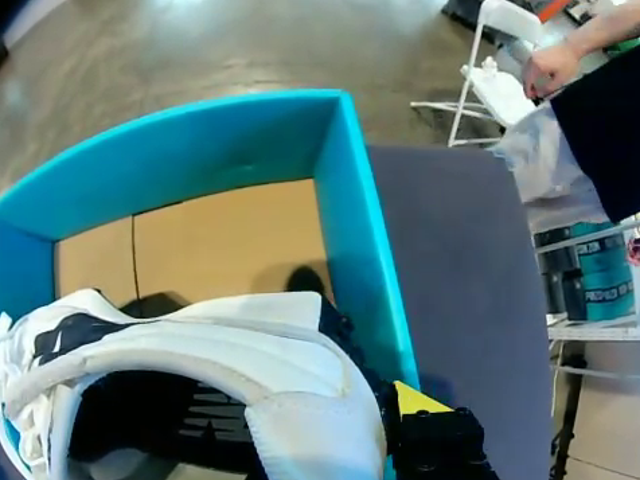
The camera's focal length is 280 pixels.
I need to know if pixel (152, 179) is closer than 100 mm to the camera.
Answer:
nope
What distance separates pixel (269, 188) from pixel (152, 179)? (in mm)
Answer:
roughly 125 mm
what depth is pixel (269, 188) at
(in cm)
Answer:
roughly 29.9 cm
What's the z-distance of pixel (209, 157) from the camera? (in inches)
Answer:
roughly 8.8 in
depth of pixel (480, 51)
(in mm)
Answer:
roughly 1729 mm
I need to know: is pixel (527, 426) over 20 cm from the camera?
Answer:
yep
